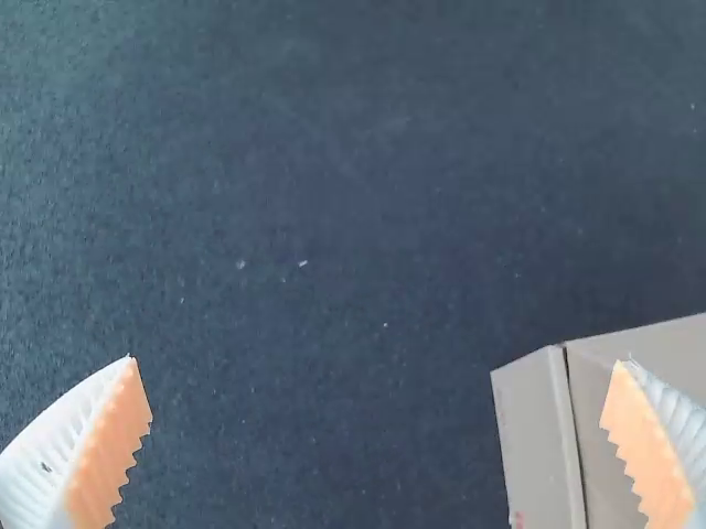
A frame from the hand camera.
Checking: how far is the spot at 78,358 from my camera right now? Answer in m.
Approximately 0.285 m

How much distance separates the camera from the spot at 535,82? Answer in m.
Approximately 0.356 m

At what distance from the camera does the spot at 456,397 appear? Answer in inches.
Approximately 11.8 in

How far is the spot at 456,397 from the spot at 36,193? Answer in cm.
Approximately 26.8 cm

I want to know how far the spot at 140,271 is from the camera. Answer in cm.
Approximately 30.2 cm

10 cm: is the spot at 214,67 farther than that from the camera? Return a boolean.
True

